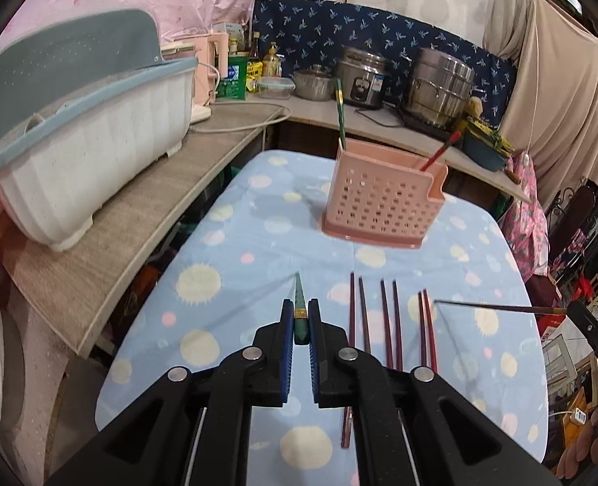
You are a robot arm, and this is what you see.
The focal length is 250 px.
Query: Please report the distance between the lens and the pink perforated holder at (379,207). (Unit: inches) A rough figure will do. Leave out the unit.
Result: 14
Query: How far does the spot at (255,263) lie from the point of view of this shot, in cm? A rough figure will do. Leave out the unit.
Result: 34
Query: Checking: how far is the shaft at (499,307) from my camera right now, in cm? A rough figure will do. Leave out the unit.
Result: 32
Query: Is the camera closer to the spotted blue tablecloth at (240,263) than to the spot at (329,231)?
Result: yes
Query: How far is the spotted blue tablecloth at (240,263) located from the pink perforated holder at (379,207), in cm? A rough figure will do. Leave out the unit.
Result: 22
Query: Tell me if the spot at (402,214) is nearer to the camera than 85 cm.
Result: yes
